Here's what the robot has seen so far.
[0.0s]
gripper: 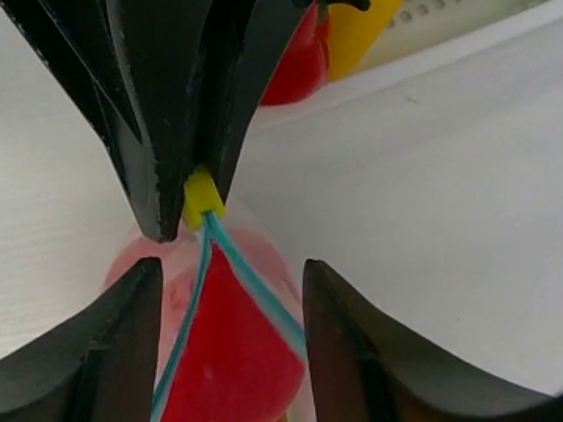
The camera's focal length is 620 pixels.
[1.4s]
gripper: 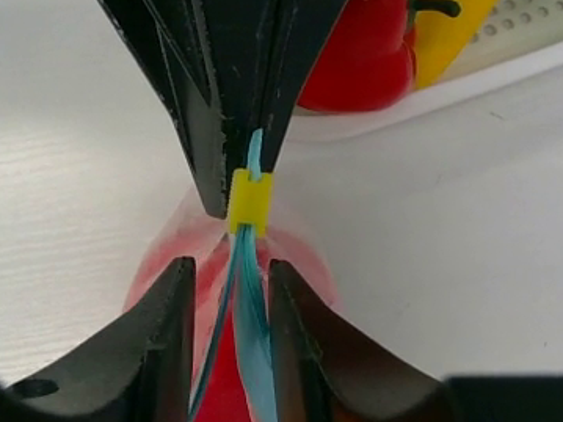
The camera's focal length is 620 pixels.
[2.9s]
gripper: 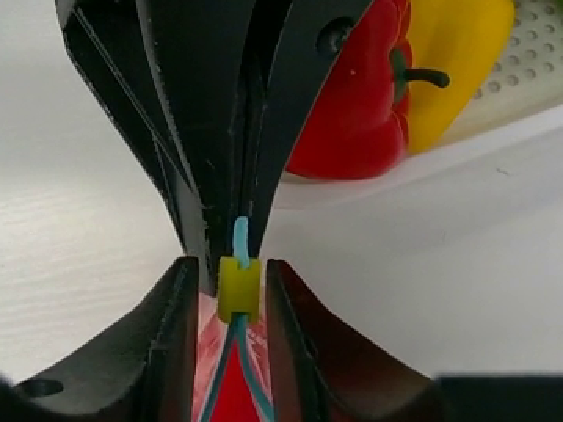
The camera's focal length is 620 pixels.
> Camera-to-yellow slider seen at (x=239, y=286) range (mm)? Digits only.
138
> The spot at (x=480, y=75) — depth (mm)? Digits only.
291
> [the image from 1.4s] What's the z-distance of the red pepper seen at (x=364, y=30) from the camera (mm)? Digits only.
206
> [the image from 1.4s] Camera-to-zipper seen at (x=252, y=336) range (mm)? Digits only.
147
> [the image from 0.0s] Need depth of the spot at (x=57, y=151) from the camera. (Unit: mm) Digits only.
301
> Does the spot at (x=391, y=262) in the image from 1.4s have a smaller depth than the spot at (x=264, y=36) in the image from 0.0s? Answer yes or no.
No.
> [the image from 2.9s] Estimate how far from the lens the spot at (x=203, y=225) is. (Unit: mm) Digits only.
141
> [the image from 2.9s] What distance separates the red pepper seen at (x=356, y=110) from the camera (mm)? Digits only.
211
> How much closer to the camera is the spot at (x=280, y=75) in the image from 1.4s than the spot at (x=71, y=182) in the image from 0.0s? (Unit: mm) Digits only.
172
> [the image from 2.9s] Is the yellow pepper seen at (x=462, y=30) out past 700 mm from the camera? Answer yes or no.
No.
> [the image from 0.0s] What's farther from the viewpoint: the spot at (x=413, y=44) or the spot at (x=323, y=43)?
spot at (x=413, y=44)
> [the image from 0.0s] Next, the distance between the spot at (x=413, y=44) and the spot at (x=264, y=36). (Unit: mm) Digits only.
260
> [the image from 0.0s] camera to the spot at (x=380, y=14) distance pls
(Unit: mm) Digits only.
286
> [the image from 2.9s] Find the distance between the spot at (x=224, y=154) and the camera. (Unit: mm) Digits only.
125
